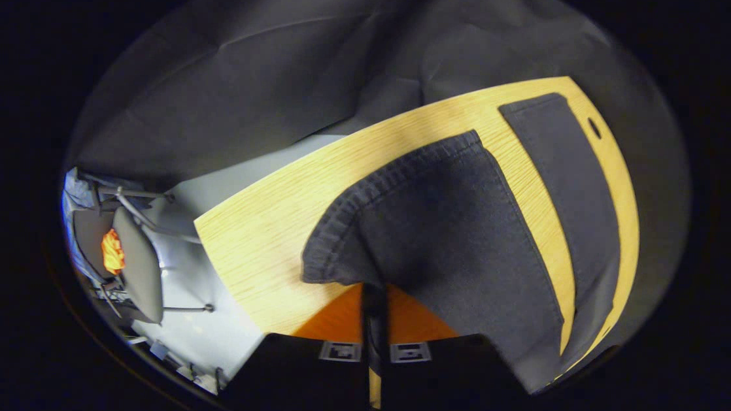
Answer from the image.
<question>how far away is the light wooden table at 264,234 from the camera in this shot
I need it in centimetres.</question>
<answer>13.4 centimetres</answer>
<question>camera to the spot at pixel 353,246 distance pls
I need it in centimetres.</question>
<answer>13.9 centimetres</answer>
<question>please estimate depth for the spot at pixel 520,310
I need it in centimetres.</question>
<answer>13.7 centimetres</answer>
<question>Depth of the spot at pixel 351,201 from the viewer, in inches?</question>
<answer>5.6 inches</answer>
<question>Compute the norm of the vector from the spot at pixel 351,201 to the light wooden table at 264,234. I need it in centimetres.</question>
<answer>6.8 centimetres</answer>
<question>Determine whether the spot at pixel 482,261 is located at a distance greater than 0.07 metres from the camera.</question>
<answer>yes</answer>
